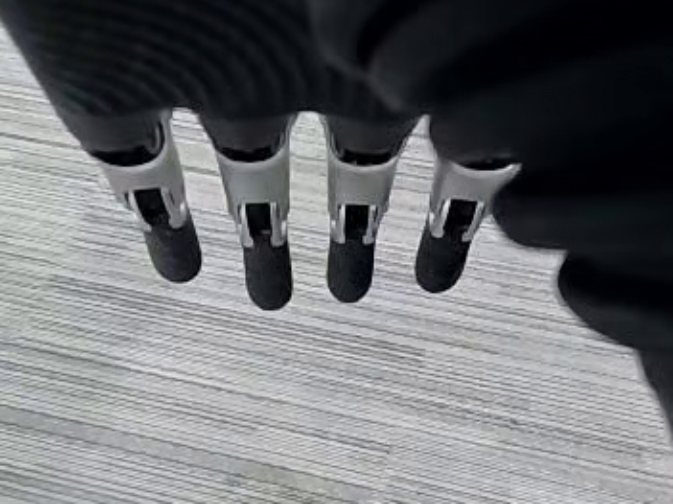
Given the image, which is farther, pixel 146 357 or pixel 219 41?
pixel 146 357

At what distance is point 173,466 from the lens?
534mm

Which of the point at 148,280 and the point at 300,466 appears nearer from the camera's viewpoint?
the point at 300,466

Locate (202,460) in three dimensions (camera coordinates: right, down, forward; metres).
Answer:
(-0.127, 0.196, 0.538)

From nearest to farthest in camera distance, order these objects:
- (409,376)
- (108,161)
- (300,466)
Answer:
1. (108,161)
2. (300,466)
3. (409,376)

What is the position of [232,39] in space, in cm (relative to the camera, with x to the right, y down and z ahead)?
(-1.3, -2.6, 8.0)

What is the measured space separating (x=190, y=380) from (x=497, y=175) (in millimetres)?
512

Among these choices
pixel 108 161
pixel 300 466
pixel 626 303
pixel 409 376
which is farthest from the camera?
pixel 409 376

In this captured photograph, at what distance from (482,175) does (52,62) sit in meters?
0.081

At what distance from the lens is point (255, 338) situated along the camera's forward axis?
0.618m

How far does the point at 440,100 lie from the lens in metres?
0.072

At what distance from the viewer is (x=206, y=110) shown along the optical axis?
9.1 cm

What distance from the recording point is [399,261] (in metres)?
0.678

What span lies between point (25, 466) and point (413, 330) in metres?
0.404

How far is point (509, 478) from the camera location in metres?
0.538

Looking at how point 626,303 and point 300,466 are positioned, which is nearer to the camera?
point 626,303

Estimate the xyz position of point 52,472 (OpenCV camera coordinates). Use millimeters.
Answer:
(-266, 205, 525)

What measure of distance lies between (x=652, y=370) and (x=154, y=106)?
0.251 ft

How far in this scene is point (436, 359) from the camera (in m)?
0.608

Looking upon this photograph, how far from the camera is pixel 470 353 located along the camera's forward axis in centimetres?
61.3

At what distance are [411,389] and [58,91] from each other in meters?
0.536

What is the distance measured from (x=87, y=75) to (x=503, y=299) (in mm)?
609

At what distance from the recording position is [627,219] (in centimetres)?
6.9
